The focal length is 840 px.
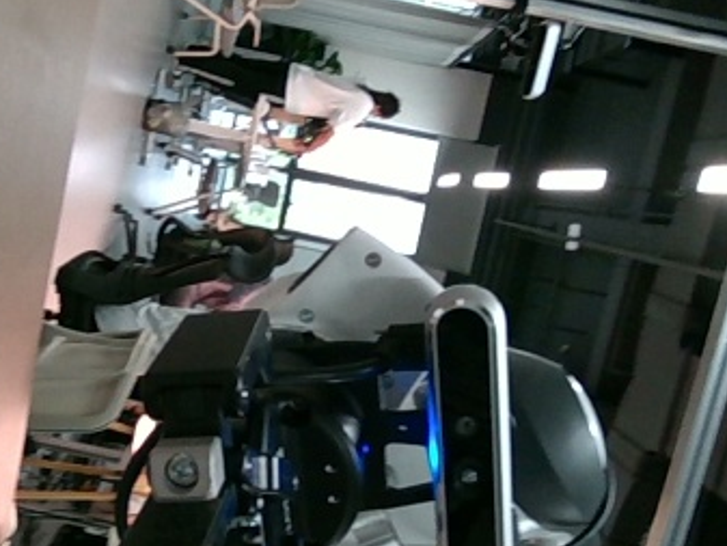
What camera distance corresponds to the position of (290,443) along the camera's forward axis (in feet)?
1.076

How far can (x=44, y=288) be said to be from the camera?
1343 millimetres

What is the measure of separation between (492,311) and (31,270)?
109.8 centimetres

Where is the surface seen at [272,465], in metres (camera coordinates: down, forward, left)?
(0.074, 0.317, 0.035)

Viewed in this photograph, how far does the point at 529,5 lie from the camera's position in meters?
1.288

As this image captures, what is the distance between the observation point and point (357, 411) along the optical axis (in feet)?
1.135

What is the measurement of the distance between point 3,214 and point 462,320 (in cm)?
94.1

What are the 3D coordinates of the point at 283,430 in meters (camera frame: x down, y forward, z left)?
(0.063, 0.329, 0.032)

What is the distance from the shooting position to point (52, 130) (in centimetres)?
124.3

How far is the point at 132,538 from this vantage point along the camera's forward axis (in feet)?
0.952

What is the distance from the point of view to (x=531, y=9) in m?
1.290

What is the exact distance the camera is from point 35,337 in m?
1.353

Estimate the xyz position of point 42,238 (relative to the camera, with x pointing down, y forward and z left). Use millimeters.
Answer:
(-56, 1281, 511)

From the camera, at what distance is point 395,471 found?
359 mm

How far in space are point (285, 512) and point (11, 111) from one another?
90.2 centimetres

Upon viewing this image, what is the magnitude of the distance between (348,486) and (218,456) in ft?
0.187
